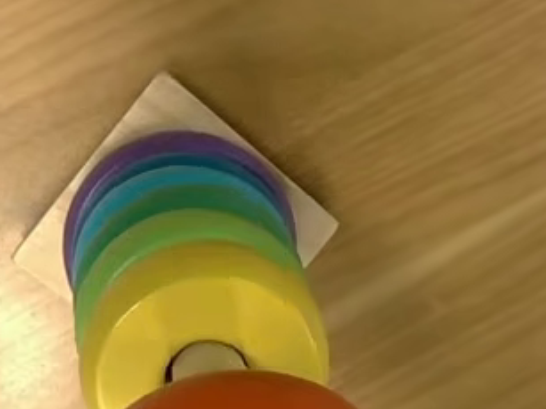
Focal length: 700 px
how far away is the peg at 205,358 from the camera in this shot
I need it in mm.
Answer: It's 120mm away.
Please tell me the depth of pixel 278,159 as seen from the camera. I need it in mm.
Answer: Depth: 267mm.
So how far away from us is pixel 194,176 in this picture in mm?
Answer: Roughly 180mm.
the depth at pixel 459,50 in mm?
Answer: Pixel 459,50 sits about 275mm away.
How far away from the viewer does pixel 41,168 sit in mm?
Answer: About 251mm.
Compared with pixel 226,258, is pixel 219,38 closer to the camera?
Answer: No
Now find how far the peg at 205,358 is from pixel 246,57. I need it in mm.
Answer: About 160mm, straight-line.
